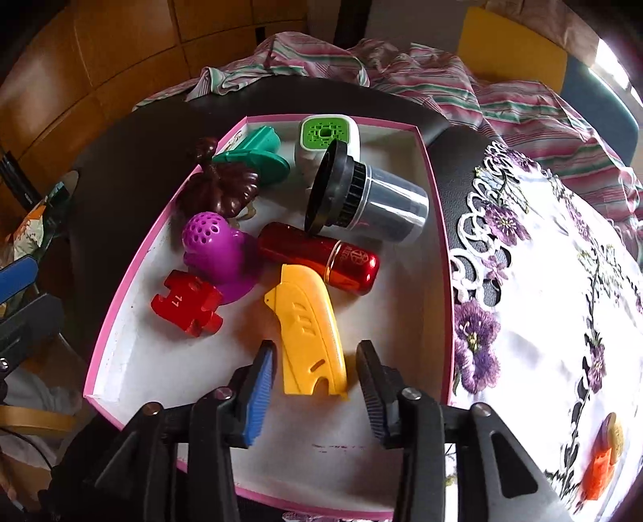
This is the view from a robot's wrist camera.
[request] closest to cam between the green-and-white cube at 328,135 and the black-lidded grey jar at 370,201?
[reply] The black-lidded grey jar.
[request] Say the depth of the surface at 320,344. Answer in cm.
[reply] 10.6 centimeters.
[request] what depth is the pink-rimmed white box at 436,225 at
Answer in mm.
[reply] 140 millimeters.
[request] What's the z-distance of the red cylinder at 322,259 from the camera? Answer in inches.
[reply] 5.2 inches.
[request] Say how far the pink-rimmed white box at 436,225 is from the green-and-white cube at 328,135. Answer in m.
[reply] 0.104 meters.
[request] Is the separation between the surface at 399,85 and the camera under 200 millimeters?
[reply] Nope.
